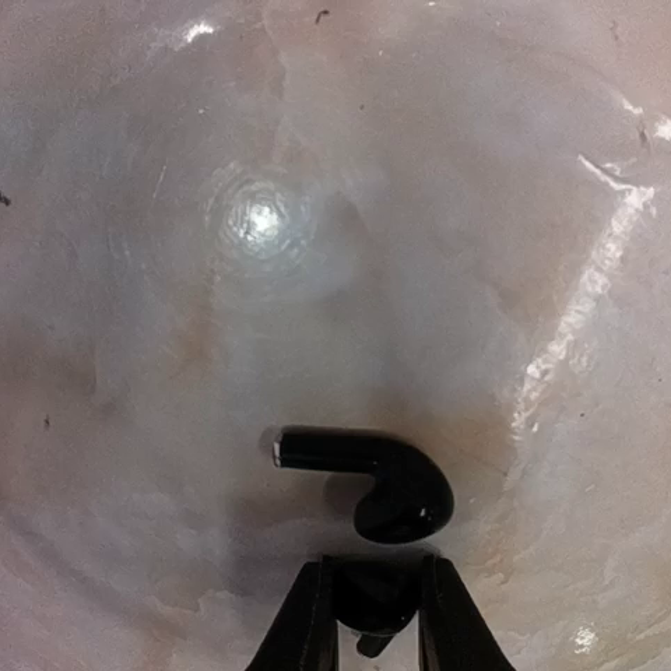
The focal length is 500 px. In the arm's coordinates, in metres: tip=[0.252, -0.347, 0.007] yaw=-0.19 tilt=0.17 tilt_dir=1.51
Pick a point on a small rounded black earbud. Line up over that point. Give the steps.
Small rounded black earbud: pixel (410, 503)
Going straight down, the gripper lands at: (375, 580)
Gap right in the picture ≈ 0.007 m
Gap up in the picture ≈ 0.027 m
Picture right, in the arm's axes = (cos(yaw), sin(yaw)) = (cos(-0.19), sin(-0.19)) = (0.982, -0.189)
Picture up, in the arm's axes = (-sin(yaw), cos(yaw)) = (0.189, 0.982)
Move = gap right × picture right + gap up × picture up = 0.007 × (0.982, -0.189) + 0.027 × (0.189, 0.982) = (0.012, 0.025) m
New position = tip + move = (0.252, -0.347) + (0.012, 0.025) = (0.264, -0.322) m
Distance to move = √(0.012² + 0.025²) = 0.028 m
Lined up before the move (within 0.02 m)? 0.028 ≥ 0.02, so no
